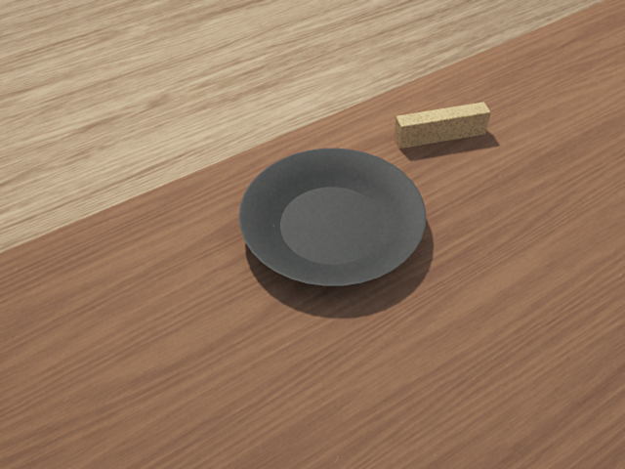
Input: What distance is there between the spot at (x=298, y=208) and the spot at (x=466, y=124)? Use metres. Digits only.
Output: 0.228
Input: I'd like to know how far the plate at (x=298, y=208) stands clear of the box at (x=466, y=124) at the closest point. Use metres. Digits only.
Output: 0.049
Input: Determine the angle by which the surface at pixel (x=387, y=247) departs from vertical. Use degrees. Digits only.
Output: 64
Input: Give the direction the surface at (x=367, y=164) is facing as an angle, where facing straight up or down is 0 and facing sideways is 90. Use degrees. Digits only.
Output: 32
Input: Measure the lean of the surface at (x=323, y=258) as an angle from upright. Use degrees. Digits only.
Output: 89
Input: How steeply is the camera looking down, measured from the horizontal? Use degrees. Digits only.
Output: 49
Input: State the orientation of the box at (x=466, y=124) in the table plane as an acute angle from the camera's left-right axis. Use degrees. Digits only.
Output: 13
